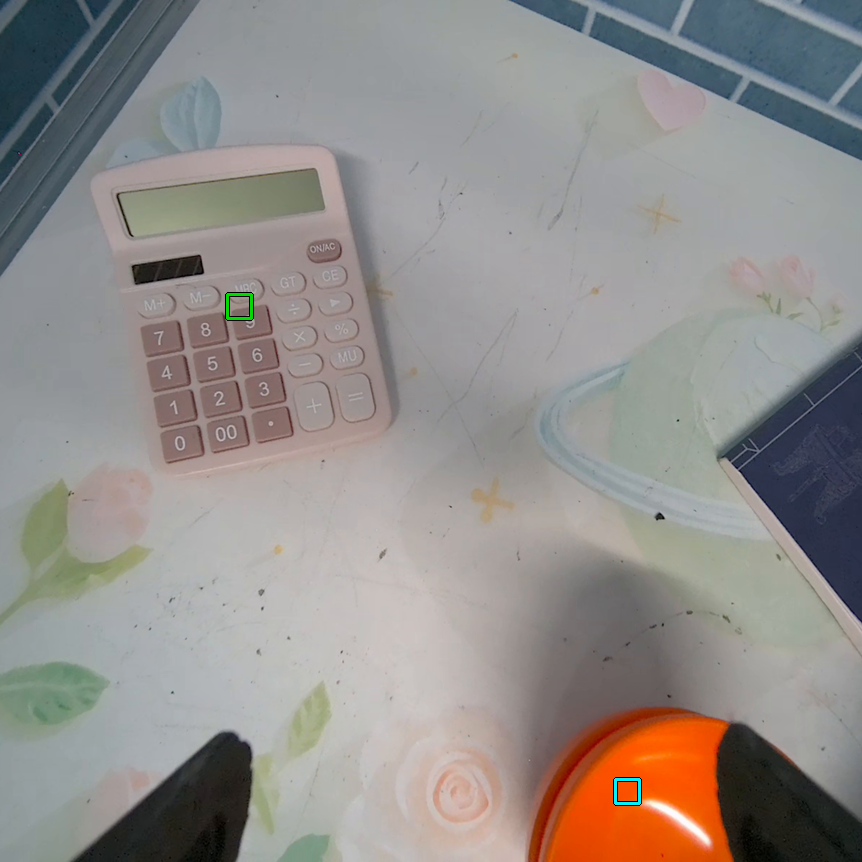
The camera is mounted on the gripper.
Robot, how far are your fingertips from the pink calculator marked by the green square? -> approximately 8.9 inches
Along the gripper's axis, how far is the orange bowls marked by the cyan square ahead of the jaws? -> approximately 2.3 inches
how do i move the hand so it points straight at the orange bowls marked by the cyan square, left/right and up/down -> 2.4 inches to the right, then 4.9 inches down
